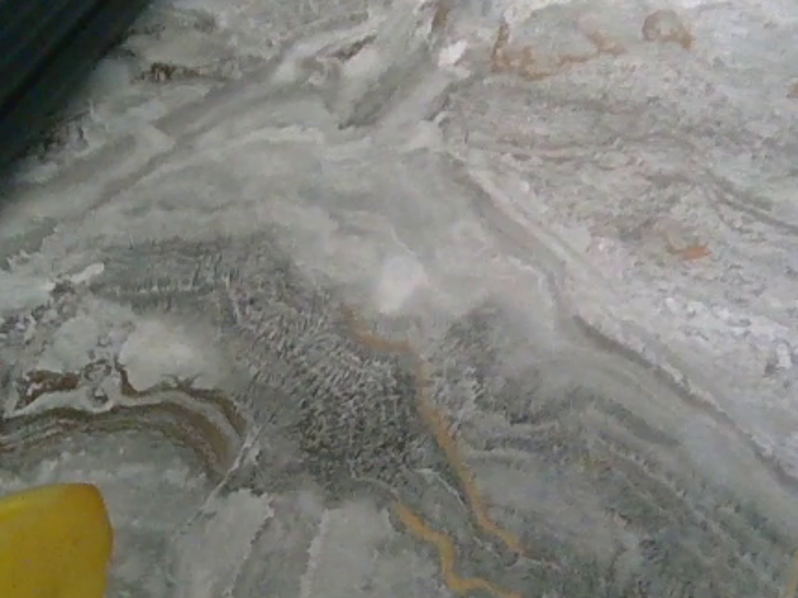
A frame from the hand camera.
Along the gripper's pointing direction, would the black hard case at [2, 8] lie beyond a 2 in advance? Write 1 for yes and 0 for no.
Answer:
1
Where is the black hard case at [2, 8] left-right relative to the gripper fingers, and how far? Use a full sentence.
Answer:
To line the gripper up with the black hard case at [2, 8], it needs to move 10.7 cm to the left.
